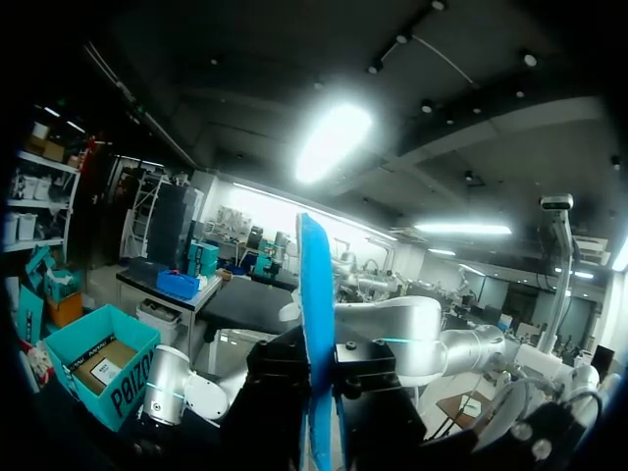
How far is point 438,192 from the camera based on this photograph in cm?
273.5

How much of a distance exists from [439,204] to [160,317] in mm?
3863

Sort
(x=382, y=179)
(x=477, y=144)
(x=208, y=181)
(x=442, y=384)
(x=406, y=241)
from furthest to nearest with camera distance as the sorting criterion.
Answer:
(x=406, y=241), (x=208, y=181), (x=382, y=179), (x=442, y=384), (x=477, y=144)

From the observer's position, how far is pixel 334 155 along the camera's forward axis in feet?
6.514

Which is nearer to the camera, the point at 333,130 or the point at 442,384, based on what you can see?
the point at 333,130

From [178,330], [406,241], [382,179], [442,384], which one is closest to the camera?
[178,330]

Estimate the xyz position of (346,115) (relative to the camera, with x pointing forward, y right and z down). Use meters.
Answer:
(1.335, 0.186, -0.948)

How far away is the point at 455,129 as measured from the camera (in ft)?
3.887

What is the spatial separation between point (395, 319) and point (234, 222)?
407.5 cm

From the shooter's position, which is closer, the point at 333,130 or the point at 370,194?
the point at 333,130

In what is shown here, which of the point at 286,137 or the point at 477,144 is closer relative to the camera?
the point at 477,144

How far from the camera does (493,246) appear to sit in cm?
334.2

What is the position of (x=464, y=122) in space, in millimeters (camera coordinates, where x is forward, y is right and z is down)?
(1083, 1072, -901)

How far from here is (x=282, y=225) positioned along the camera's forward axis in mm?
4101

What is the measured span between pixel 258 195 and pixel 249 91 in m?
2.531

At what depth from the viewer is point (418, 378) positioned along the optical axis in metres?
0.292

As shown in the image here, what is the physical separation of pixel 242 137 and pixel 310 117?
4.508 ft

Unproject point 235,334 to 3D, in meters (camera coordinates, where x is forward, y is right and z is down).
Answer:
(1.798, -0.870, 0.923)

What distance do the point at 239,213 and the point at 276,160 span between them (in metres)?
1.378

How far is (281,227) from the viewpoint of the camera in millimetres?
4095

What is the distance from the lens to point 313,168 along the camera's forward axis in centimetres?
243.2

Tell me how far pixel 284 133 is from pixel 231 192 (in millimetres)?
2103

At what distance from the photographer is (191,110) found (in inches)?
80.87
